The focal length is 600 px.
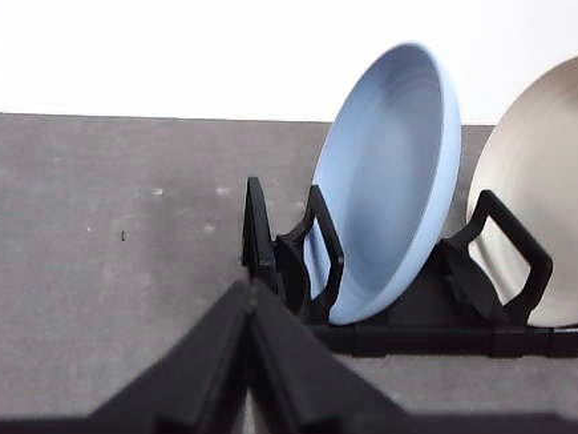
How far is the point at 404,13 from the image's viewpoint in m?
0.746

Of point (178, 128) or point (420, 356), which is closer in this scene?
point (420, 356)

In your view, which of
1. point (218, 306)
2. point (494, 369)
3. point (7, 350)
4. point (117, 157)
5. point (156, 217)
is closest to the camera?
point (218, 306)

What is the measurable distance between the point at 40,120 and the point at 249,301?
0.681m

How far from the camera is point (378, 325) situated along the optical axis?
0.432 metres

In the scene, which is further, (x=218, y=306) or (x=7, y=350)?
(x=7, y=350)

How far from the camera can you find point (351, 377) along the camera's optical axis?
91 mm

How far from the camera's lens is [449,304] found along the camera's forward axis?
490mm

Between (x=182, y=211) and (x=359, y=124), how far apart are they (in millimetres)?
193

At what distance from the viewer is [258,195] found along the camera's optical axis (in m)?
0.456

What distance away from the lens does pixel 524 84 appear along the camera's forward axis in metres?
0.822

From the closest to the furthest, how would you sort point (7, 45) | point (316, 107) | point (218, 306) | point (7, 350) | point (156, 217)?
point (218, 306) → point (7, 350) → point (156, 217) → point (7, 45) → point (316, 107)

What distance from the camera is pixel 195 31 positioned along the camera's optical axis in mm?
720

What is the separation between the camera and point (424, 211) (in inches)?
14.11

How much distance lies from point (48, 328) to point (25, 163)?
26.3 centimetres

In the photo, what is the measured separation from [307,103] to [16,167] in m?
0.371

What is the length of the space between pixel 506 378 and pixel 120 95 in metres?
0.546

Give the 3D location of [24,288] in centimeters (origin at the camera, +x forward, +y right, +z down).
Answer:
(45.3, -20.1, 5.4)

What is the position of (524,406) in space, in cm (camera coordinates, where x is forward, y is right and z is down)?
(41.5, 15.2, 12.2)

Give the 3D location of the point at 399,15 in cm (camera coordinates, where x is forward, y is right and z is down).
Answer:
(74.6, 13.6, -25.0)

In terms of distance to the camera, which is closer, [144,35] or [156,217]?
[156,217]

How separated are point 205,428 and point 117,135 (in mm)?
660

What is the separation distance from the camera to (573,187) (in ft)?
1.545
